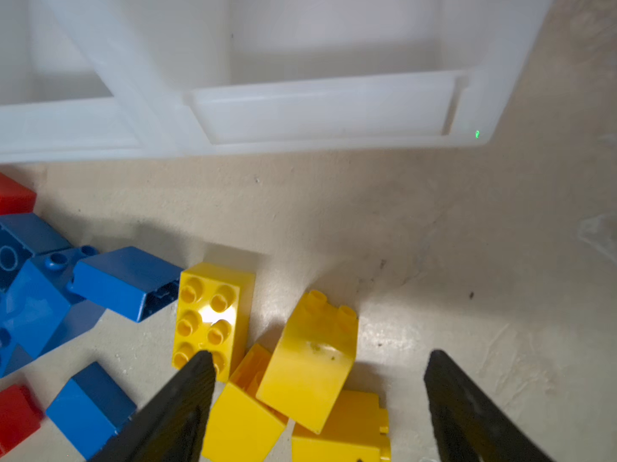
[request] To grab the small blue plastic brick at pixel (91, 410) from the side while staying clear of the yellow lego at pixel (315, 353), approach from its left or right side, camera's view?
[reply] Left.
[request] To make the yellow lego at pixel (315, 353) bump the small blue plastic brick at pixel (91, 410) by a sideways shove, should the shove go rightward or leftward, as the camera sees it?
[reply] Leftward.
